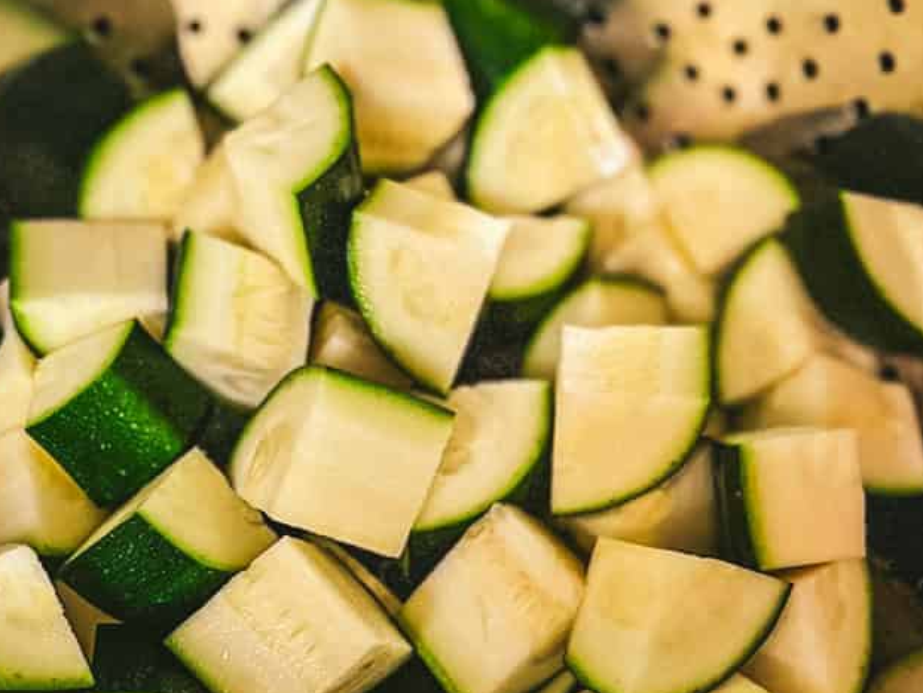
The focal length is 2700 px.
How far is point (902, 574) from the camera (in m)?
0.415
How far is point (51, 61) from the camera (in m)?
0.429
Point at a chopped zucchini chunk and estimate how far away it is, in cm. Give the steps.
Position in the image: (289, 641)
Opposite edges: (176, 655), (394, 626)
Size in pixels = sqrt((394 - 176)^2 + (655 - 626)^2) = 220 px
Actual size ≈ 3.2 cm
Depth = focal length * actual size / size in pixels = 2700 * 3.2 / 220 = 39.3 cm
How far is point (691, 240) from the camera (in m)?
0.432
